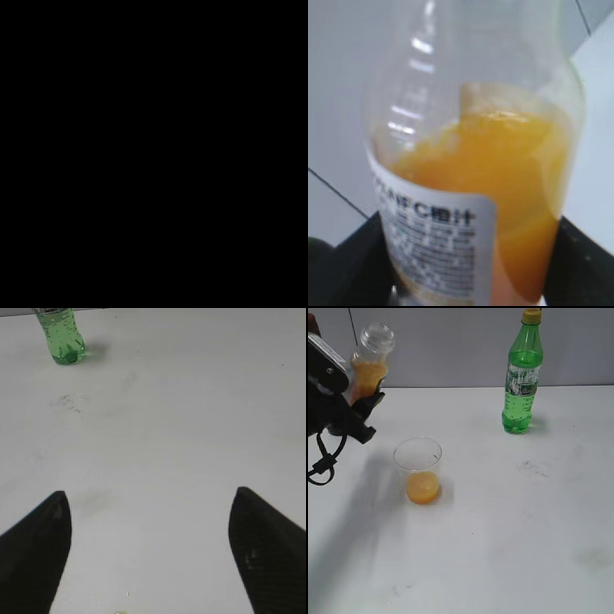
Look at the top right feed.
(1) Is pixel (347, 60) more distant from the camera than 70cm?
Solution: no
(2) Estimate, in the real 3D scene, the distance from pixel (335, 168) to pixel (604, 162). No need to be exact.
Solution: 31cm
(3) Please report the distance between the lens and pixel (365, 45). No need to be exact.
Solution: 37cm
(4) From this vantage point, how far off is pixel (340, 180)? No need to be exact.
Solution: 40cm
